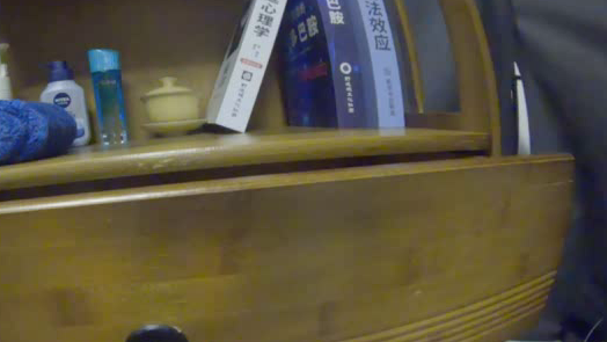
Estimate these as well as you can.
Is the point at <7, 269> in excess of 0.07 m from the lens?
yes

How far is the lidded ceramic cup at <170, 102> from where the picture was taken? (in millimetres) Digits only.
429

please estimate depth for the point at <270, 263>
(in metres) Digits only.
0.16

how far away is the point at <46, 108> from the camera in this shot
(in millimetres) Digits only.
274

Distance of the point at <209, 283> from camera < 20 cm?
yes

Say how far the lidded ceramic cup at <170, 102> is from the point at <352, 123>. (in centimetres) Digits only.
21

